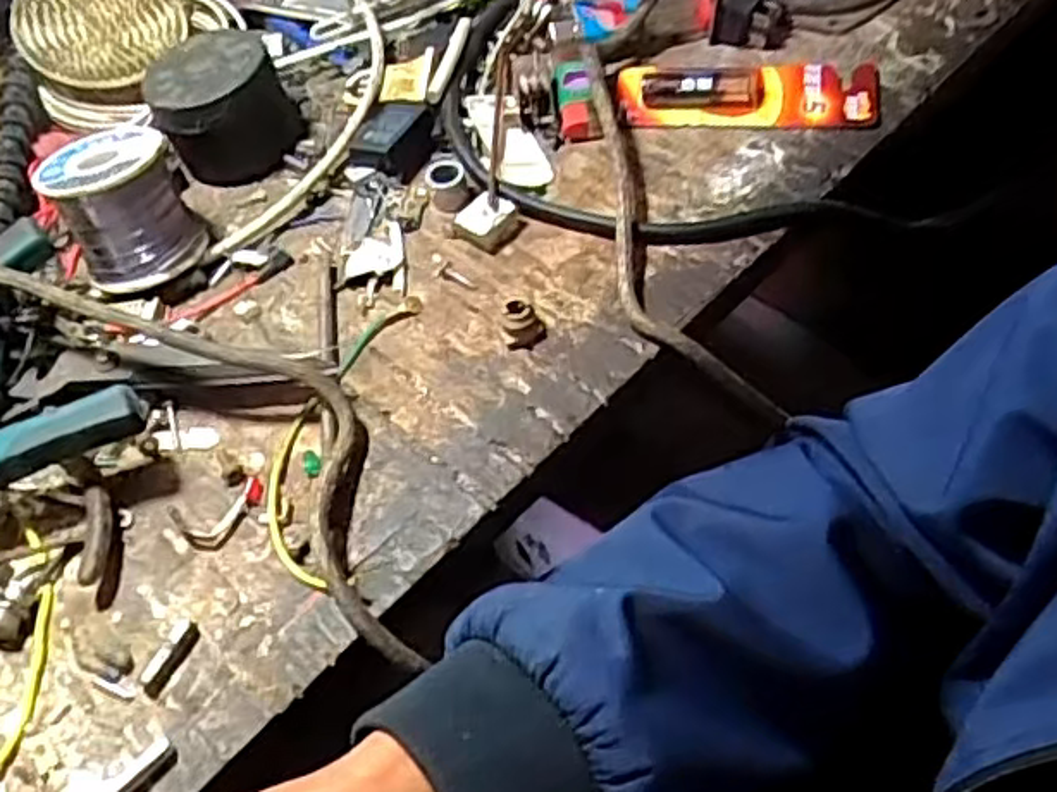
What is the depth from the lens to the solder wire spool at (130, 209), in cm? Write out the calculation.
Edges: (84, 136), (156, 287)
Actual size across the line of sight: about 6.9 cm
Size in the image = sqrt((156 - 84)^2 + (287 - 136)^2) = 167 px
Focal length: about 970 px
Depth = focal length * actual size / size in the image = 970 * 6.9 / 167 = 40.1 cm
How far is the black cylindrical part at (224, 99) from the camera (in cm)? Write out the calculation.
Edges: (186, 39), (262, 180)
Actual size across the line of sight: about 7.3 cm
Size in the image = sqrt((262 - 186)^2 + (180 - 39)^2) = 160 px
Depth = focal length * actual size / size in the image = 970 * 7.3 / 160 = 44.3 cm
